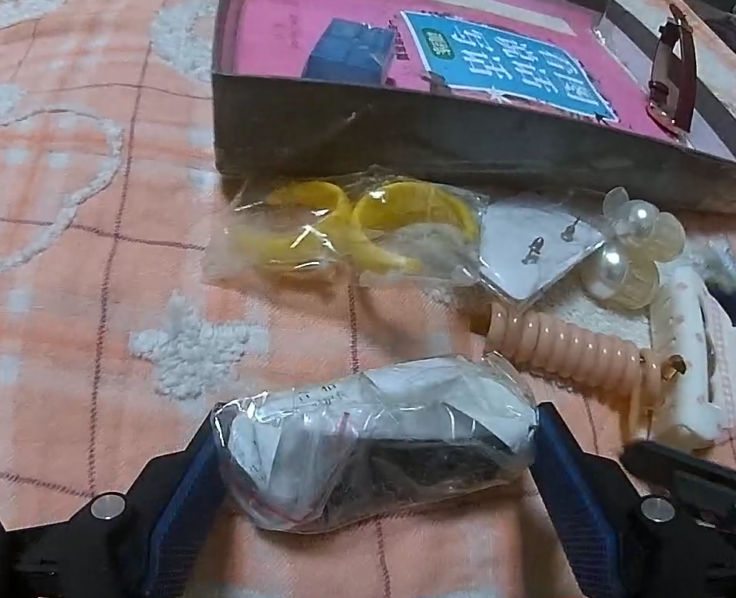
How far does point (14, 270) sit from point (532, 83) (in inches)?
10.12

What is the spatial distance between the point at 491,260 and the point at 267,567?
0.110 metres

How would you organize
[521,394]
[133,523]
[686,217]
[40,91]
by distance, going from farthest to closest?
[686,217] → [40,91] → [521,394] → [133,523]

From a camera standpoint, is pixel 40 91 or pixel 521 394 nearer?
pixel 521 394

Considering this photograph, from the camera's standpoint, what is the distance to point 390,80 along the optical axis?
0.207 m

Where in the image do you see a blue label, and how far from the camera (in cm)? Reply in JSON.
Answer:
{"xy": [505, 61], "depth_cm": 24.1}

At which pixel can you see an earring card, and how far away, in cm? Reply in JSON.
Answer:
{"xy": [537, 248], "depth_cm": 15.0}

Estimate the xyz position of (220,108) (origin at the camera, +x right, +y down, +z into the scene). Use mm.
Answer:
(-45, -57, 132)

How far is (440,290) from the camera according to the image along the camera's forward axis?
0.154m

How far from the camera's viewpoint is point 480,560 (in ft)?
0.387

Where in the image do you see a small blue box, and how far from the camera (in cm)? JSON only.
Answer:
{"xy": [351, 47], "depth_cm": 17.2}

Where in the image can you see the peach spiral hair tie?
(569, 349)

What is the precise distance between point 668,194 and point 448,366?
0.556 feet

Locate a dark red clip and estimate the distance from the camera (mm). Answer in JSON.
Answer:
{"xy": [674, 69], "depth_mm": 249}

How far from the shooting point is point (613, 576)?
0.195ft

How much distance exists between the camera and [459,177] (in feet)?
0.571

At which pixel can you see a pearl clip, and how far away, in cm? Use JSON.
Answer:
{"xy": [626, 257], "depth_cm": 16.4}

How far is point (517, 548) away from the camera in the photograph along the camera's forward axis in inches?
4.76

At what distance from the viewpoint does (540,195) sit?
0.603 feet

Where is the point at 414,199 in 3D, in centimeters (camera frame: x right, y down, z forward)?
(1.4, -3.0, 14.1)

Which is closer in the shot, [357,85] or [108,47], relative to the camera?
[357,85]

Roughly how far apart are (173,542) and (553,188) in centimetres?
18.3

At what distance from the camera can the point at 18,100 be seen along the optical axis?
0.524 feet
